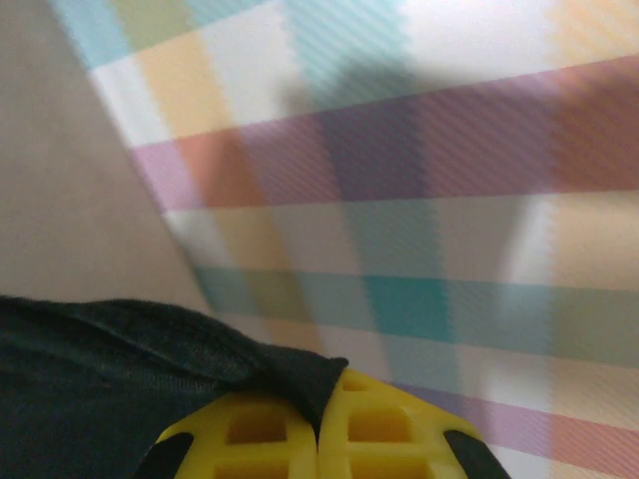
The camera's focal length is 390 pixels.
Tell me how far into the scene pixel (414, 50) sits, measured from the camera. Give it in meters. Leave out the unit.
0.270

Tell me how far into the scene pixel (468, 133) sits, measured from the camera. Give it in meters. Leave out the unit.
0.286

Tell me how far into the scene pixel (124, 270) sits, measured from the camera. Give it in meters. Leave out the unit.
0.454

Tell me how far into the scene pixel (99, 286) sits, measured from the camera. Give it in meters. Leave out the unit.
0.429

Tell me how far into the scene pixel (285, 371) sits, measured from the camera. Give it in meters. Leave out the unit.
0.080

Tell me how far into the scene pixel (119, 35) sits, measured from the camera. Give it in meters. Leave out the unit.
0.375

